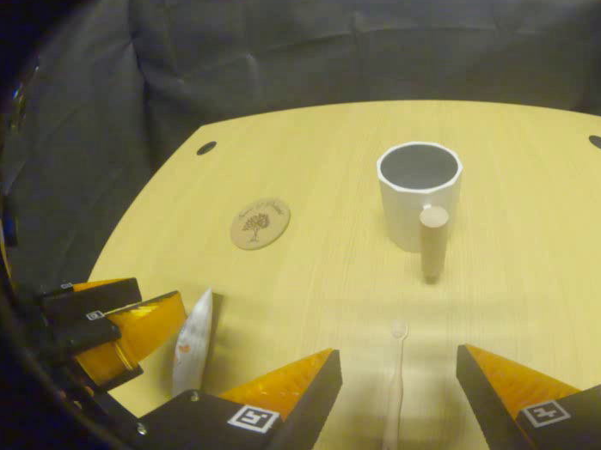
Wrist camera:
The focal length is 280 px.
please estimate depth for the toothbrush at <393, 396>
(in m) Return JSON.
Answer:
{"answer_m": 0.195}
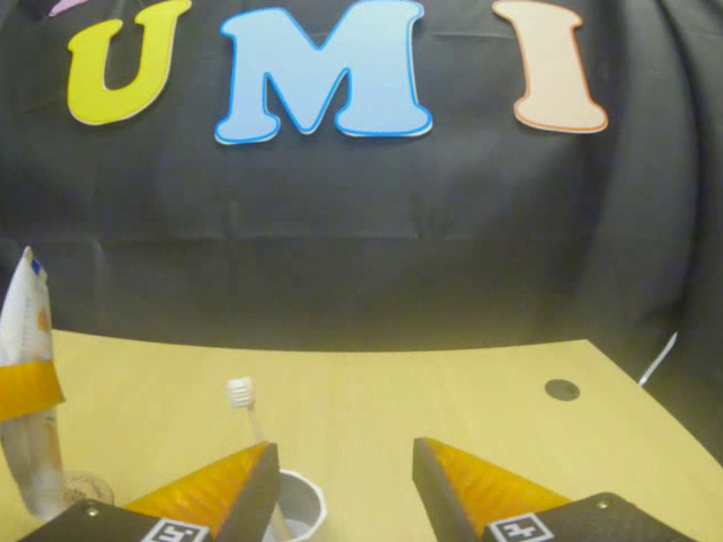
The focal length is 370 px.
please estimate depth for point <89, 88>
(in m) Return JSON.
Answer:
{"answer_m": 0.505}
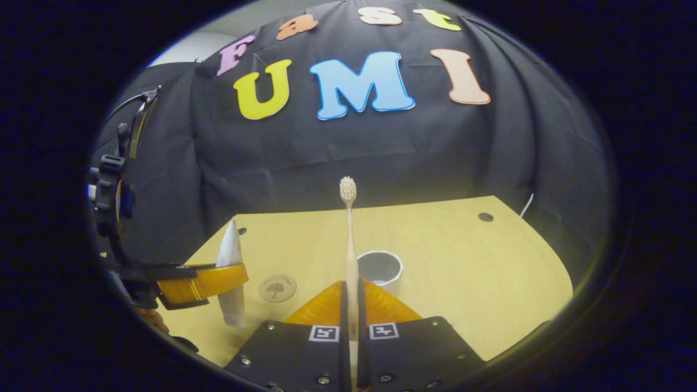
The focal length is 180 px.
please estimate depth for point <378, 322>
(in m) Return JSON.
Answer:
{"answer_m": 0.077}
